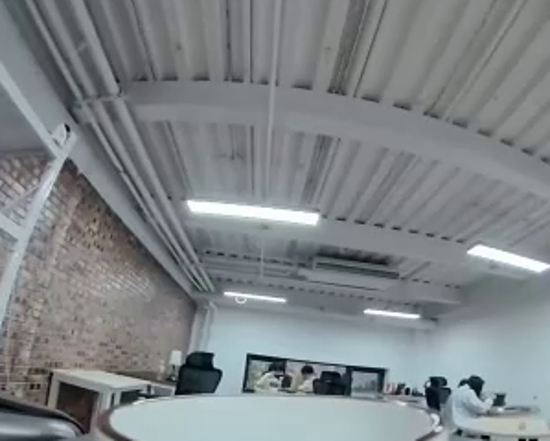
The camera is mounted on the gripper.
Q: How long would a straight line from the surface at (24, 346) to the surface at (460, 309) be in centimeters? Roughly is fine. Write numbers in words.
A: five hundred thirty-nine centimetres
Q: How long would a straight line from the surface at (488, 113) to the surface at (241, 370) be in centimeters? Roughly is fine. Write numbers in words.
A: four hundred forty-three centimetres
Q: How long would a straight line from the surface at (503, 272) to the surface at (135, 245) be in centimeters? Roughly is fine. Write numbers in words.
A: four hundred fifty-six centimetres
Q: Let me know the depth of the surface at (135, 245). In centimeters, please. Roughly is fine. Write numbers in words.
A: two hundred ninety-two centimetres
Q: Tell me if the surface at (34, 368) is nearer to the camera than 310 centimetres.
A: yep
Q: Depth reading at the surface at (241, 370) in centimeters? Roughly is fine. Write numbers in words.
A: three hundred ninety-eight centimetres
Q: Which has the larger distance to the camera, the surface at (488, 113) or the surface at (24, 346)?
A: the surface at (488, 113)
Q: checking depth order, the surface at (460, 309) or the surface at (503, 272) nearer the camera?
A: the surface at (503, 272)
